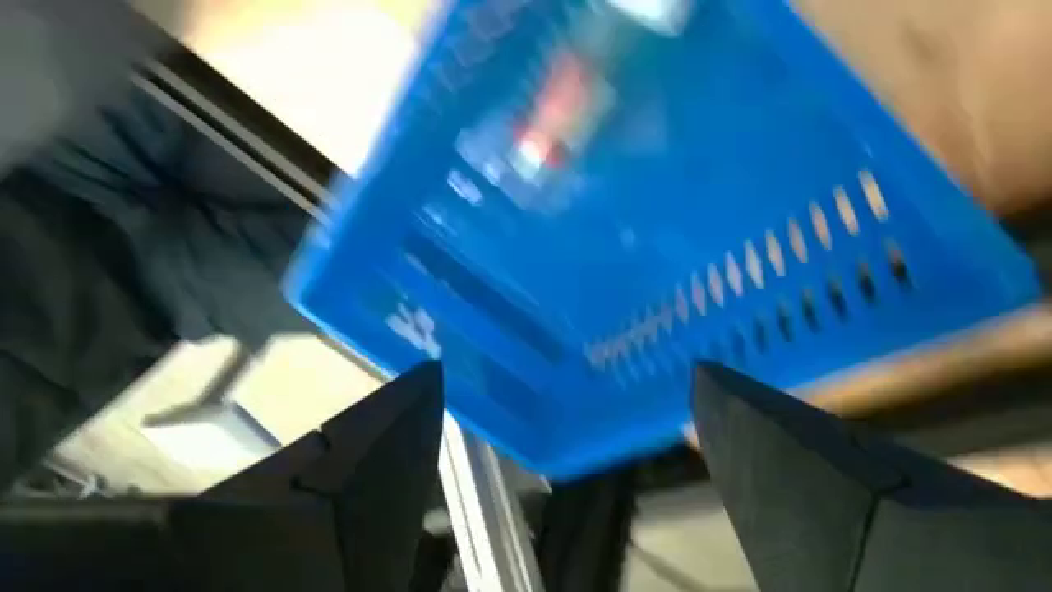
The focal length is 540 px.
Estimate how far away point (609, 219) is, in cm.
17.5
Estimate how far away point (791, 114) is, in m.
0.138
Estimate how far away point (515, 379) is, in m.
0.204
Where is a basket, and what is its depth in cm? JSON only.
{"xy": [659, 247], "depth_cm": 17.7}
